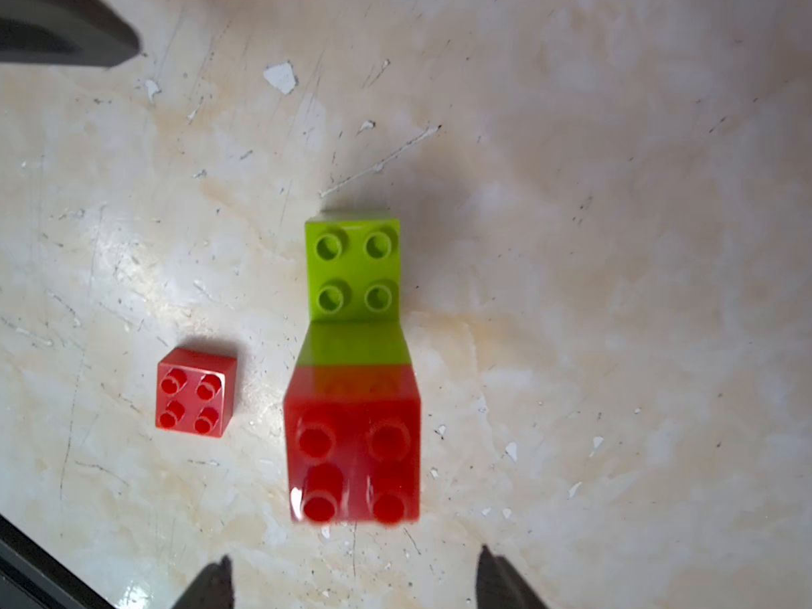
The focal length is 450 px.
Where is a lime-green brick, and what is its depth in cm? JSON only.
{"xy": [353, 248], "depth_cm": 15.0}
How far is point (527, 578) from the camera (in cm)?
25.5
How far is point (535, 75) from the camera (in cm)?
18.7
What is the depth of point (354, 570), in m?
0.256
